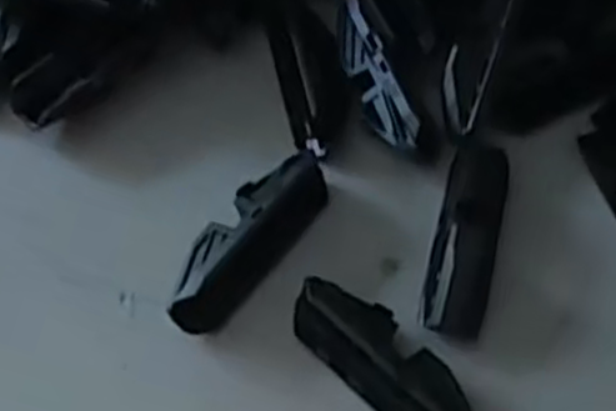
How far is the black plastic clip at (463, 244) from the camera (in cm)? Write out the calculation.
Edge pixels: (482, 145), (446, 335)
True span ≈ 6.7 cm
Span in pixels = √((482 - 446)² + (335 - 145)²) = 193 px
Focal length ≈ 930 px
Depth = focal length × true span / span in pixels = 930 × 6.7 / 193 = 32.3 cm
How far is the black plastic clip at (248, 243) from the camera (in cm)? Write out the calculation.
Edge pixels: (316, 158), (172, 321)
True span ≈ 7.2 cm
Span in pixels = √((316 - 172)² + (321 - 158)²) = 217 px
Depth = focal length × true span / span in pixels = 930 × 7.2 / 217 = 30.9 cm
